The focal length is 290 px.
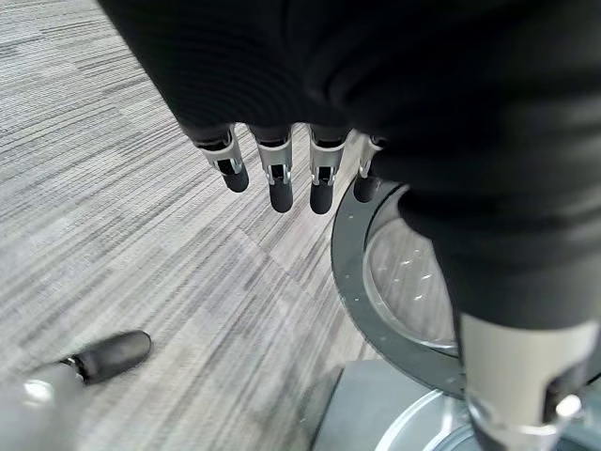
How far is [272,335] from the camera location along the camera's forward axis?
667 mm

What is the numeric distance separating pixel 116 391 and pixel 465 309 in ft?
1.872

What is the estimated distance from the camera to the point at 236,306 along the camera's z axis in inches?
25.13

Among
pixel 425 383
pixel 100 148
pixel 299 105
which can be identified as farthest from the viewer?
pixel 100 148

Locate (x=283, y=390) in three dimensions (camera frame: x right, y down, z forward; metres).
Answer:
(-0.051, 0.321, 0.636)

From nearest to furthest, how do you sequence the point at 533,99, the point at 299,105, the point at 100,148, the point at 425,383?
the point at 533,99 < the point at 299,105 < the point at 425,383 < the point at 100,148

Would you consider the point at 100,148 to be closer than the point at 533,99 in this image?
No

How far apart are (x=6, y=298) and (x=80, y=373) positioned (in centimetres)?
15.3

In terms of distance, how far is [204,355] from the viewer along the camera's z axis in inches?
22.30

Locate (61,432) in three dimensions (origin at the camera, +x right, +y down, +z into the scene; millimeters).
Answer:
(-350, 272, 414)

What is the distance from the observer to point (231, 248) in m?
0.683

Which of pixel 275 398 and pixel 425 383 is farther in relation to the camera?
pixel 275 398

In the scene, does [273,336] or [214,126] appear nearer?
[214,126]

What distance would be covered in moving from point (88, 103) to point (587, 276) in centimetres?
80.2

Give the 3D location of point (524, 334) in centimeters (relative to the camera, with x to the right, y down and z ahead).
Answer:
(4.9, 2.1, 6.6)

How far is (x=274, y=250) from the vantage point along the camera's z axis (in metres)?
0.759

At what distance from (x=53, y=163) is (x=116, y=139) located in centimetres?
12.8

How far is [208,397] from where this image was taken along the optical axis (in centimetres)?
54.7

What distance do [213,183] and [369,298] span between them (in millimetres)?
469

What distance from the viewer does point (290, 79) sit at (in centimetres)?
6.1

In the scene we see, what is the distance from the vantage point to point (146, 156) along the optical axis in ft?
2.102

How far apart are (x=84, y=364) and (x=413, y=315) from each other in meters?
0.515

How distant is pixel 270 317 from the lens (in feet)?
2.235
